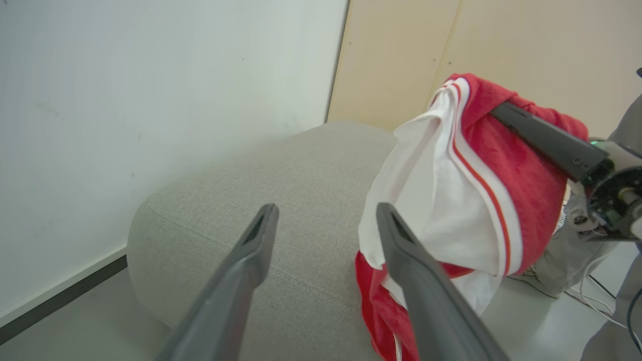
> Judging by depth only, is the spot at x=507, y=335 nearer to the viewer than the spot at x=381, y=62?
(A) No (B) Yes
(B)
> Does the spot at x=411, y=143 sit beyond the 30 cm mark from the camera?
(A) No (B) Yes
(A)
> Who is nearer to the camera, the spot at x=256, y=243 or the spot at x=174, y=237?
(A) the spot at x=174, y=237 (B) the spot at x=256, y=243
(B)
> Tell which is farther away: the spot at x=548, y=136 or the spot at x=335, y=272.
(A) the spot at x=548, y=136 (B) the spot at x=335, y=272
(B)
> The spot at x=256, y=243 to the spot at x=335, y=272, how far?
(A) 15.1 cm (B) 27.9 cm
(B)
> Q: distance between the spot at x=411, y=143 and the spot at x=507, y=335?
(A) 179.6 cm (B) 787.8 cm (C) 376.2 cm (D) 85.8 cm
(D)
